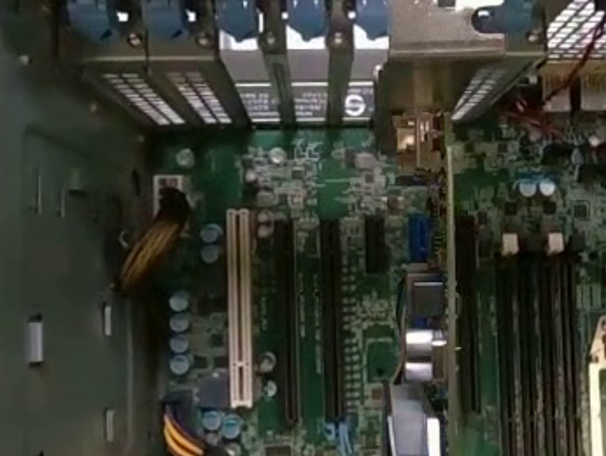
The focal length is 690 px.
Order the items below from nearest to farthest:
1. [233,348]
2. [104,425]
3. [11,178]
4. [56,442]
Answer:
[11,178], [56,442], [104,425], [233,348]

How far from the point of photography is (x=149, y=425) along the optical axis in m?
0.30

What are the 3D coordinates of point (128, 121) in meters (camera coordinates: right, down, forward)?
(-0.071, -0.043, 0.289)

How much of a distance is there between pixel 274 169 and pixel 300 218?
1.01 inches

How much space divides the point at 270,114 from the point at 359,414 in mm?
139

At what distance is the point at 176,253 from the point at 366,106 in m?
0.11

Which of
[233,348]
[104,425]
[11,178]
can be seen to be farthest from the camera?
[233,348]

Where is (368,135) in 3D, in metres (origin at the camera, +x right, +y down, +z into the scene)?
(0.031, -0.043, 0.320)

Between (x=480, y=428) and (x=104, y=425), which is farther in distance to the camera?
(x=480, y=428)

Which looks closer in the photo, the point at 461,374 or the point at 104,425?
the point at 104,425

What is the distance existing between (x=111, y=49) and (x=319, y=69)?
0.07m

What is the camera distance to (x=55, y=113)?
0.21m

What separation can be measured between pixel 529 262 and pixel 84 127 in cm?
19.8

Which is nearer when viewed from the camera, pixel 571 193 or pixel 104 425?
pixel 104 425

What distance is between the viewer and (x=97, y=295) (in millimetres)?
249

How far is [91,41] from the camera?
210 mm

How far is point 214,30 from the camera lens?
0.688ft

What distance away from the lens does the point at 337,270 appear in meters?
0.31

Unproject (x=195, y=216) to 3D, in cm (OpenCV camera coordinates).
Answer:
(-4.8, -0.5, 31.9)

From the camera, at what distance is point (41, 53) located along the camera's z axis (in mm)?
201

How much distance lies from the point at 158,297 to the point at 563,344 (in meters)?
0.19

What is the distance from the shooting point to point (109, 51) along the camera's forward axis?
0.690 ft

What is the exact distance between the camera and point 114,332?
26.9 cm
